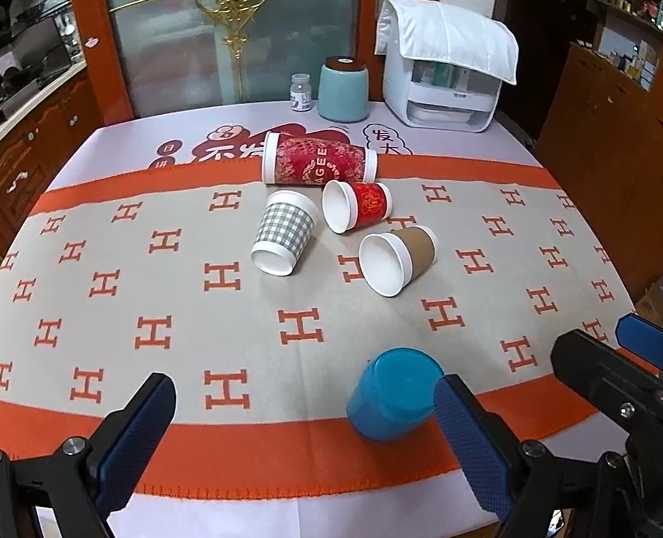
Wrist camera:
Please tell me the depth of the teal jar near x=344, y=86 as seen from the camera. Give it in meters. 0.610 metres.
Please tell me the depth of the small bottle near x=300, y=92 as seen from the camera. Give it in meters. 0.674 metres.
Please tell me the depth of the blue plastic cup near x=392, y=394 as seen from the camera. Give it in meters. 0.224 metres.
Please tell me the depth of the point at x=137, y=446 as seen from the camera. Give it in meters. 0.074 metres.
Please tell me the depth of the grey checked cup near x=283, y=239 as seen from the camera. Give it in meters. 0.368 metres.
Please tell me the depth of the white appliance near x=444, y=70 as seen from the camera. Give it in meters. 0.599 metres.
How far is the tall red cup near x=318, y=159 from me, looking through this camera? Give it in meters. 0.466 metres.
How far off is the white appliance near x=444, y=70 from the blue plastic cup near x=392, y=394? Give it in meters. 0.678 metres.
